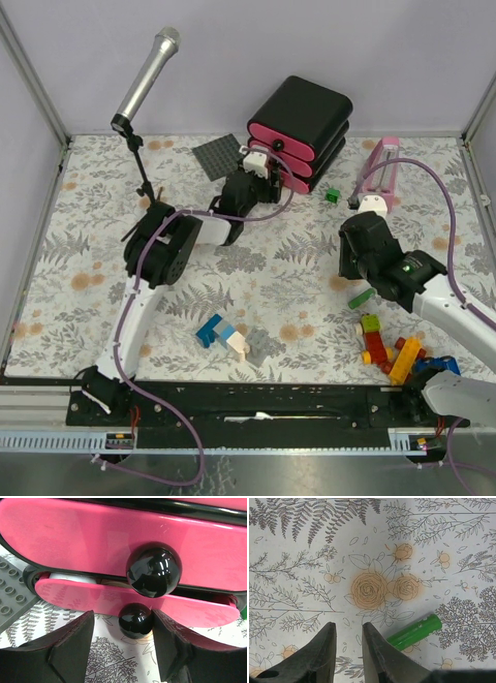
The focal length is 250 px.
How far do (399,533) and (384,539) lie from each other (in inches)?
0.67

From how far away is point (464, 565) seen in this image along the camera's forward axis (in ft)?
0.930

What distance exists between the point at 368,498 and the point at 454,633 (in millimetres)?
176

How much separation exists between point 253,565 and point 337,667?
0.154 metres

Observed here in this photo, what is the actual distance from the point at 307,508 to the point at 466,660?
245mm

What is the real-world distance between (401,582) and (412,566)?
2.1 centimetres

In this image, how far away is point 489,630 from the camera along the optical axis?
11.26 inches

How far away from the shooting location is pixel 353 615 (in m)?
0.285

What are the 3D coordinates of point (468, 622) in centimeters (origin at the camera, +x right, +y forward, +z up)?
(10.5, 28.6, -3.5)

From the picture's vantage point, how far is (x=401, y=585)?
0.284 meters

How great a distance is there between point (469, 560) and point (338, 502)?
0.512ft

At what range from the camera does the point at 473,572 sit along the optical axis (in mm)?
284

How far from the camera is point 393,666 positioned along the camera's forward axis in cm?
8.1

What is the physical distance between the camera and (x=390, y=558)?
283 millimetres

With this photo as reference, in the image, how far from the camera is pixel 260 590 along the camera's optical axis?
0.284 metres

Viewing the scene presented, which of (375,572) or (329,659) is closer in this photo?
(329,659)

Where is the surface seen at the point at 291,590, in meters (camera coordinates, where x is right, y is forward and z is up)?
(-0.093, 0.284, 0.000)

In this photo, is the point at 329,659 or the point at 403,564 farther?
the point at 403,564

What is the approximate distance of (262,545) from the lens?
0.282m

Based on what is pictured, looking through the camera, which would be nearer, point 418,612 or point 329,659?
point 329,659

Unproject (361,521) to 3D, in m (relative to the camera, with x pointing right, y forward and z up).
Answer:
(-0.013, 0.282, 0.076)
